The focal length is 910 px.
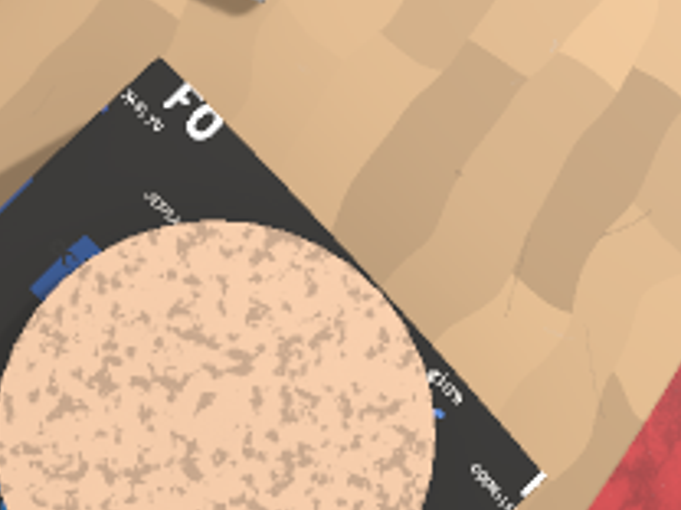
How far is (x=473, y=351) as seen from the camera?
215 mm

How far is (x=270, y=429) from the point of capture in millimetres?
176

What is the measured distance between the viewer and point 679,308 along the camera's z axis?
224 mm

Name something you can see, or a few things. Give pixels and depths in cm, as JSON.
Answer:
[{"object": "coaster", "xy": [214, 433], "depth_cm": 17.4}]

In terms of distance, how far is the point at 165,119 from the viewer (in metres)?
0.177
